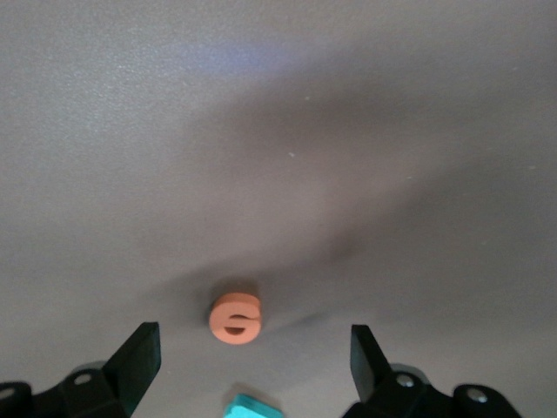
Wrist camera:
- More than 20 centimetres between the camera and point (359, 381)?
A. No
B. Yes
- A
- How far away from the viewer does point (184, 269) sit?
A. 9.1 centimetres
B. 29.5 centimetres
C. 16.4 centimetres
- C
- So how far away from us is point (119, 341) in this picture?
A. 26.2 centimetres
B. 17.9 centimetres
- B
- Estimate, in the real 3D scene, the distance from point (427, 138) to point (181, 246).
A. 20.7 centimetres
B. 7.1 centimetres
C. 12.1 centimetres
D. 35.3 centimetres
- C
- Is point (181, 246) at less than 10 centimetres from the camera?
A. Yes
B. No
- B
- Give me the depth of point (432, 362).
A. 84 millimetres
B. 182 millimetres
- B
